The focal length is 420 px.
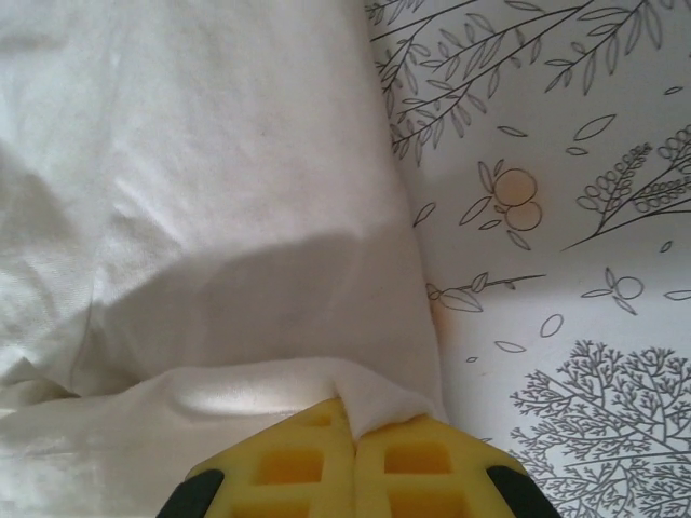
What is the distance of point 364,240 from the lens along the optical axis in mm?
117

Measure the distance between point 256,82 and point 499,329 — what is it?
0.099 m

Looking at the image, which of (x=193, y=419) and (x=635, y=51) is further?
(x=193, y=419)

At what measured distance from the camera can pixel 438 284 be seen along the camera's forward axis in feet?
0.394

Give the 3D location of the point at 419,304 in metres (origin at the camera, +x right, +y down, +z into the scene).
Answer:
(0.019, 0.012, 0.114)

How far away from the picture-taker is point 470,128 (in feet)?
0.359

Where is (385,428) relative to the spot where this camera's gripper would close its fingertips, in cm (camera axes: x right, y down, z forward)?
(0.6, -0.5, -1.7)

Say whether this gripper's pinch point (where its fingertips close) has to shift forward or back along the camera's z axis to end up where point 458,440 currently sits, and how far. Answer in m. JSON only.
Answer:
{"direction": "back", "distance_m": 0.023}

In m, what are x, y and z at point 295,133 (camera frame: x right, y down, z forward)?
(-0.015, -0.036, 0.121)

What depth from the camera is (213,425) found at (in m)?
0.123

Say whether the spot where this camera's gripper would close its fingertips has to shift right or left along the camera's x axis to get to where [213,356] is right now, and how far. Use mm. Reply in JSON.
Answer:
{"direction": "left", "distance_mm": 46}

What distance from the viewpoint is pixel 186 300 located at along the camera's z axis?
5.54 inches

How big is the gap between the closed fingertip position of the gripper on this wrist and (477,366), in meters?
0.045

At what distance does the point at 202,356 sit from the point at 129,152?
0.241 feet

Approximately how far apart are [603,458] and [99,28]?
0.667 ft

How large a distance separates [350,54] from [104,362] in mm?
138

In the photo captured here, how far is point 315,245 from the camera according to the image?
0.123m

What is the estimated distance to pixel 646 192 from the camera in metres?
0.097

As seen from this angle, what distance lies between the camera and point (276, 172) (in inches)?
4.91

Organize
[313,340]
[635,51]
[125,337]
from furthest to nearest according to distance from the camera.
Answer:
[125,337] > [313,340] > [635,51]

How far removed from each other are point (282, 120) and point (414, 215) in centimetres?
4.7

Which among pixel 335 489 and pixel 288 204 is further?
pixel 288 204

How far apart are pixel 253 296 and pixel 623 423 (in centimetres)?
10.9

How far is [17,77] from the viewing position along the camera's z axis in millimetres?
161

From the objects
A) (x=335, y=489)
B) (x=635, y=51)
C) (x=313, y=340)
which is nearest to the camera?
(x=335, y=489)

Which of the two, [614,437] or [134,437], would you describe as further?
[134,437]

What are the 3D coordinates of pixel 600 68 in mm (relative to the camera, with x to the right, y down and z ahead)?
(58, -44, 97)
